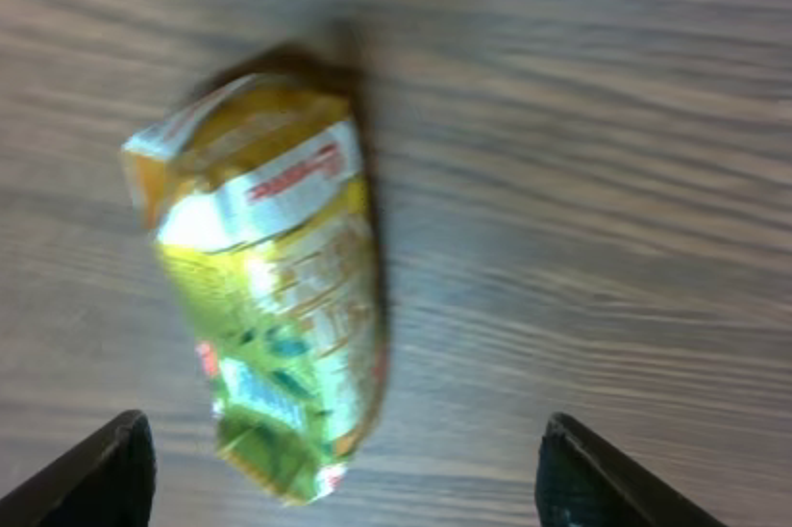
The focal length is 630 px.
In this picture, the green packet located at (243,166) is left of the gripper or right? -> Left
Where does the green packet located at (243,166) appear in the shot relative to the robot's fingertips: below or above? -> Above
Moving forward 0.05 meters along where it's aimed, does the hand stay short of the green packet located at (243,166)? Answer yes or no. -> Yes
